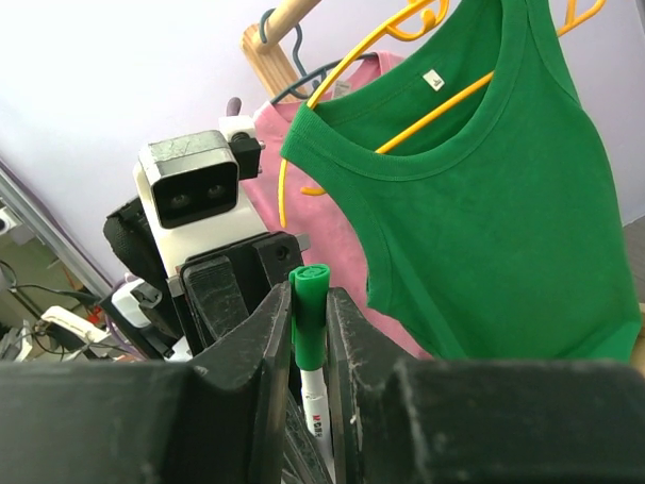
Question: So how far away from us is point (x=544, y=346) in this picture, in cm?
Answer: Around 49.0 centimeters

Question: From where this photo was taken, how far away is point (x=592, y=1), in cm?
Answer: Around 64.3 centimeters

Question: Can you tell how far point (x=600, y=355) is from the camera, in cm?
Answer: Around 49.6 centimeters

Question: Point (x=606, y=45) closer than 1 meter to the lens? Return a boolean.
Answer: True

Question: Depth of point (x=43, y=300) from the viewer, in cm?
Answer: Around 413.5 centimeters

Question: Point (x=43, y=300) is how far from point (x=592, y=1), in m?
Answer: Around 4.857 meters

